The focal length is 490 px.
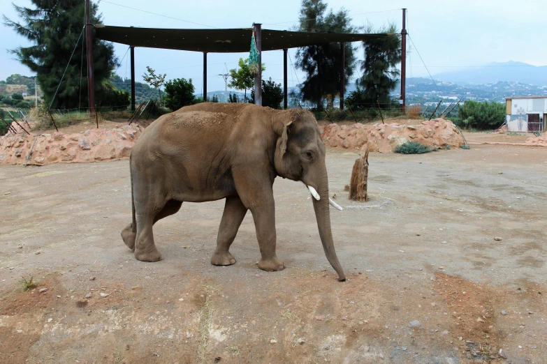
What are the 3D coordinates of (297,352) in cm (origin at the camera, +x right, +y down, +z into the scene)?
(25, 174, 502)

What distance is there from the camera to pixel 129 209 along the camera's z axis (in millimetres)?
10828

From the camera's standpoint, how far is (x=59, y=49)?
23.6m

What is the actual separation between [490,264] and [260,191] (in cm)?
336

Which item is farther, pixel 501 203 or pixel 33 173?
pixel 33 173

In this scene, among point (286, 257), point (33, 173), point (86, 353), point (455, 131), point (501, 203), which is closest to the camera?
point (86, 353)

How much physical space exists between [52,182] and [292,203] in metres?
8.03

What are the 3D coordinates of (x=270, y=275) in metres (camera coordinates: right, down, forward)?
(-0.04, 1.20, 6.31)

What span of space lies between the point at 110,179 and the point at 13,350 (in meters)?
10.4

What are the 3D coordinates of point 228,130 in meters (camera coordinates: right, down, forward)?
(-0.58, -0.66, 6.36)

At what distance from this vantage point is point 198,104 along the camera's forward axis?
6.77 metres

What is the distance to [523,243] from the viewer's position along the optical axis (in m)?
7.82

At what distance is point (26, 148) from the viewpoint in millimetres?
19547

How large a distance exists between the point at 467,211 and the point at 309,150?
5.94m

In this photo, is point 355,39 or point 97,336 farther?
point 355,39

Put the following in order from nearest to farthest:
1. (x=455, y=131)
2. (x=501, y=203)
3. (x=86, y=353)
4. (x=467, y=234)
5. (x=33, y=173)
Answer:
(x=86, y=353)
(x=467, y=234)
(x=501, y=203)
(x=33, y=173)
(x=455, y=131)

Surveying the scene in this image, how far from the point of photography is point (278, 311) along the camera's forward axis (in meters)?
5.48

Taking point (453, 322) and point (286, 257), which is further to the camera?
point (286, 257)

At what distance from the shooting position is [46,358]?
16.7 ft

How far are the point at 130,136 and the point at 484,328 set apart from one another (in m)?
17.9

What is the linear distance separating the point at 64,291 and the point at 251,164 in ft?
8.85

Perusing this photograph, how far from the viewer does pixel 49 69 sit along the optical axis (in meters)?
24.2

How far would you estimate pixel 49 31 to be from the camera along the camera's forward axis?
23.1 m
